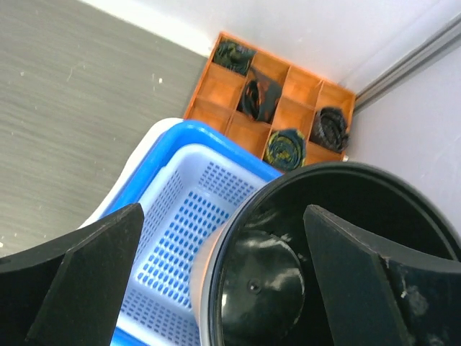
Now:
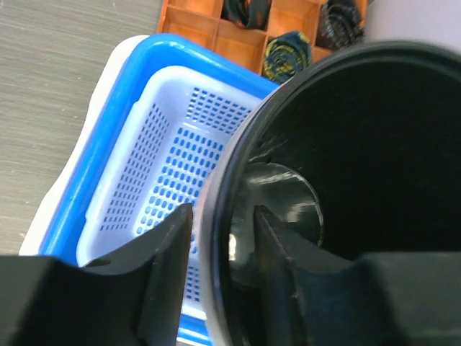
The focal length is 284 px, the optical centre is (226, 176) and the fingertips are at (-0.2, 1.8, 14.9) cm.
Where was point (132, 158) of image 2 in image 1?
[151, 211]
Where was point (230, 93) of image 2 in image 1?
[238, 170]
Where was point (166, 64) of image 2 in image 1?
[191, 142]
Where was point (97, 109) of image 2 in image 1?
[131, 169]
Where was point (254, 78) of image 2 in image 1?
[258, 161]
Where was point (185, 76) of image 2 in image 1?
[204, 153]
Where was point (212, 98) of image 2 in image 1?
[222, 172]
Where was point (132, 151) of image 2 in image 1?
[152, 205]
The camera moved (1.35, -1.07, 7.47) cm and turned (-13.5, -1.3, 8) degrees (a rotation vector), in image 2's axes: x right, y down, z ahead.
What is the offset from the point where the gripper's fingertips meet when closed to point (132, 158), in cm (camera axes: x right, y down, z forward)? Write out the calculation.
Match in image 1: (151, 211)
Lens distortion: small
Without the rotation = (151, 211) rotated by (13.5, 1.3, -8) degrees = (159, 154)
Disparity in x = 159 - 132 = 27 px
Pixels from centre = 159 - 226 = -67 px
Depth = (focal length * move right - pixels from centre * move ahead) / disparity = (284 * 1.35 - (-67) * 7.47) / 27 = (383.4 - (-500.49)) / 27 = 883.89 / 27 = 32.7 cm
Right of the camera = (x - centre x) * depth / focal length = (132 - 226) * 32.7 / 284 = -10.8 cm
Down from the camera = (y - centre y) * depth / focal length = (158 - 176) * 32.7 / 284 = -2.1 cm
Offset = (right, down, depth) - fingertips = (-10.8, -2.1, 32.7) - (-0.2, 1.8, 14.9) = (-10.6, -3.9, 17.8) cm
Between the fingers? no
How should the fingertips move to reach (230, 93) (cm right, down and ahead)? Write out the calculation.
Match in image 1: (238, 170)
Lens distortion: small
Without the rotation = (238, 170) rotated by (13.5, 1.3, -8) degrees = (239, 99)
Disparity in x = 239 - 230 = 9 px, too small to triangulate
Depth by eye: about 34.0 cm
Right of the camera = (x - centre x) * depth / focal length = (230 - 226) * 34.0 / 284 = 0.5 cm
Down from the camera = (y - centre y) * depth / focal length = (93 - 176) * 34.0 / 284 = -9.9 cm
Offset = (right, down, depth) - fingertips = (0.5, -9.9, 34.0) - (-0.2, 1.8, 14.9) = (0.7, -11.7, 19.1) cm
Between the fingers? no
